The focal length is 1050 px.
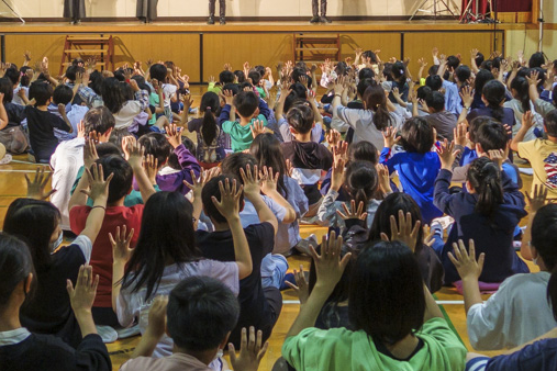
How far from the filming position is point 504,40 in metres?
14.3

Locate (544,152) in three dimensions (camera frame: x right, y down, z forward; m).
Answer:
(1.61, -0.21, 6.47)

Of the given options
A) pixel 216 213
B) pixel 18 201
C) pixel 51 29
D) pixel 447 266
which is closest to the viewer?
pixel 18 201

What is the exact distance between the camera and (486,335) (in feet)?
11.1

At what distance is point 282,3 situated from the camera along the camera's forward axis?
17463 millimetres

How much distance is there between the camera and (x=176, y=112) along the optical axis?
9.15 m

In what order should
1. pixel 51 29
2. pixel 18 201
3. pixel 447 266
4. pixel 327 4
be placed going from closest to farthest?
pixel 18 201
pixel 447 266
pixel 51 29
pixel 327 4

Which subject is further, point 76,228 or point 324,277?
point 76,228

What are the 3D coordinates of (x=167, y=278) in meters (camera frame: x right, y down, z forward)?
(-0.38, 0.32, 3.60)

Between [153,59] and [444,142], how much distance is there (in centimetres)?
896

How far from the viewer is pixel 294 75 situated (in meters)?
9.66

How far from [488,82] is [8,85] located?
4268 mm

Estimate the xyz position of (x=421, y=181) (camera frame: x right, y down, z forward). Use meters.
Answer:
(0.75, -0.02, 5.55)

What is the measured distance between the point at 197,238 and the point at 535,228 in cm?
125

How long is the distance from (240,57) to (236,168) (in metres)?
10.6

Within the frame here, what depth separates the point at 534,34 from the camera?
1447cm

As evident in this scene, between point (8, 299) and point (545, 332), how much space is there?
5.34ft

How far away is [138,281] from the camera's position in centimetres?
360

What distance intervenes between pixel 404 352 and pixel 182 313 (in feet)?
1.79

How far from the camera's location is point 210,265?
140 inches

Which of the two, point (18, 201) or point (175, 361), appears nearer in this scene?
point (175, 361)

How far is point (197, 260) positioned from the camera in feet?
11.7

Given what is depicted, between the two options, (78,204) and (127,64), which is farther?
(127,64)
